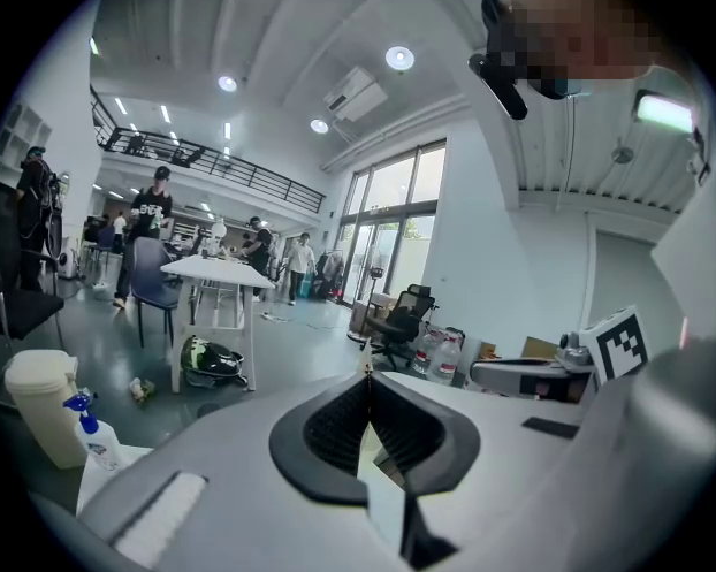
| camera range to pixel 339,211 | 528.9 cm |
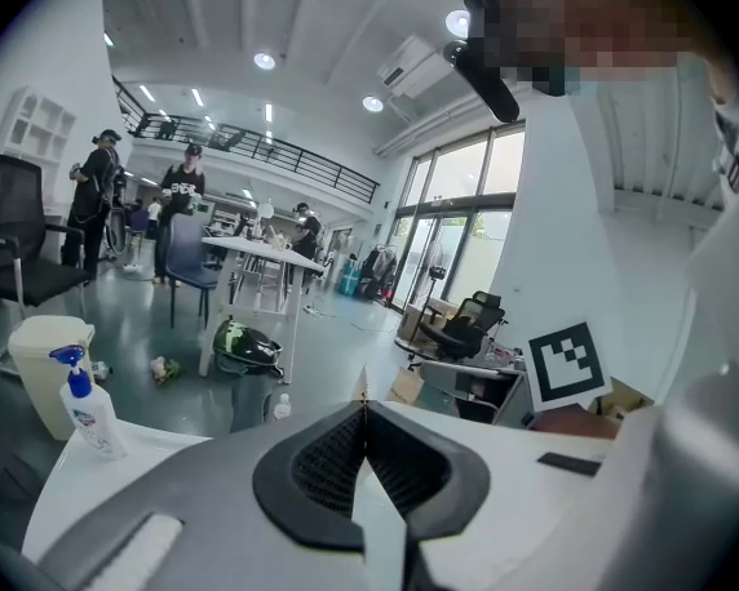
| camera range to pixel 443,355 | 184.6 cm |
